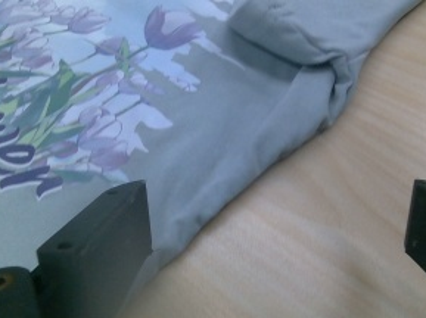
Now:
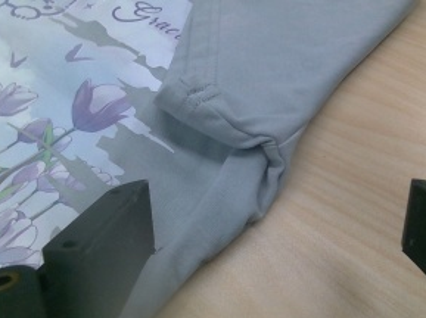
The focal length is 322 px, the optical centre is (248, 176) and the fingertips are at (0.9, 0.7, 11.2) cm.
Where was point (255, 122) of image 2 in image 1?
[328, 39]
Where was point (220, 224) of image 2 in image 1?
[298, 121]
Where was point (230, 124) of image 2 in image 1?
[306, 38]
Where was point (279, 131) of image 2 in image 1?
[349, 49]
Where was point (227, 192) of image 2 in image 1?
[301, 98]
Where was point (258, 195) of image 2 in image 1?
[329, 103]
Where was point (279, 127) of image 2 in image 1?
[348, 46]
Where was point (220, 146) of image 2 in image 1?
[288, 67]
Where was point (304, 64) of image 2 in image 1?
[362, 5]
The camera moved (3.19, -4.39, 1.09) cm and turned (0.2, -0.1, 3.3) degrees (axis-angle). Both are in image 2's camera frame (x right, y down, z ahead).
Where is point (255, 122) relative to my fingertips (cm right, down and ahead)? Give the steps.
Same point in image 1: (328, 39)
Lens distortion: small
Without the rotation = (328, 39) rotated by (-0.2, 0.1, -3.3) degrees = (320, 36)
Shift in y = 36 - 122 = -86 px
Pixels from centre = 36 - 176 = -140 px
Depth = (focal length * move down - pixels from centre * move ahead) / shift = (322 * (-4.39) - (-140) * 1.09) / (-86) = (-1413.58 - (-152.6)) / (-86) = -1260.98 / (-86) = 14.7 cm
Right of the camera = (x - centre x) * depth / focal length = (255 - 248) * 14.7 / 322 = 0.3 cm
Down from the camera = (y - centre y) * depth / focal length = (122 - 176) * 14.7 / 322 = -2.5 cm
Offset = (right, down, depth) - fingertips = (0.3, -2.5, 14.7) - (0.9, 0.7, 11.2) = (-0.6, -3.2, 3.5) cm
Would the fingertips close on that exact spot? no
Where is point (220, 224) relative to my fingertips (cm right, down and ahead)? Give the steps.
Same point in image 1: (298, 121)
Lens distortion: small
Without the rotation = (298, 121) rotated by (-0.2, 0.1, -3.3) degrees = (295, 119)
Shift in y = 119 - 224 = -105 px
Pixels from centre = 119 - 176 = -57 px
Depth = (focal length * move down - pixels from centre * move ahead) / shift = (322 * (-4.39) - (-57) * 1.09) / (-105) = (-1413.58 - (-62.13)) / (-105) = -1351.45 / (-105) = 12.9 cm
Right of the camera = (x - centre x) * depth / focal length = (220 - 248) * 12.9 / 322 = -1.1 cm
Down from the camera = (y - centre y) * depth / focal length = (224 - 176) * 12.9 / 322 = 1.9 cm
Offset = (right, down, depth) - fingertips = (-1.1, 1.9, 12.9) - (0.9, 0.7, 11.2) = (-2.0, 1.2, 1.7) cm
Would the fingertips close on that exact spot? maybe
